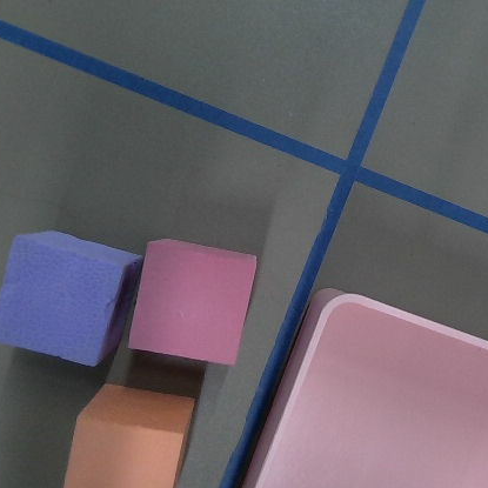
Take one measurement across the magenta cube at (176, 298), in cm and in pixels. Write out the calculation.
Physical size: about 5.8 cm
Endpoints: (139, 291), (245, 312)
Apparent size = sqrt((245 - 139)^2 + (312 - 291)^2) = 108 px
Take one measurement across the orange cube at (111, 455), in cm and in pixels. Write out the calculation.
Physical size: about 6.0 cm
Endpoints: (72, 448), (179, 469)
Apparent size = sqrt((179 - 72)^2 + (469 - 448)^2) = 109 px
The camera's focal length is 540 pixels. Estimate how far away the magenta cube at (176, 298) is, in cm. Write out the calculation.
Distance from the camera = focal length * physical size / apparent size = 540 * 5.8 / 108 = 29.0 cm
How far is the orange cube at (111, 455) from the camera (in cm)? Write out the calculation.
Distance from the camera = focal length * physical size / apparent size = 540 * 6.0 / 109 = 29.7 cm
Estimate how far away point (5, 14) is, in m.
0.325
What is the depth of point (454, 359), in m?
0.372
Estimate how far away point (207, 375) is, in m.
0.361
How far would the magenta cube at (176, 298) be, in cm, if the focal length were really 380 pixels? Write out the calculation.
Distance from the camera = focal length * physical size / apparent size = 380 * 5.8 / 108 = 20.4 cm
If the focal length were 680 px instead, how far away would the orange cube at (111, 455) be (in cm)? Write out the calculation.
Distance from the camera = focal length * physical size / apparent size = 680 * 6.0 / 109 = 37.4 cm
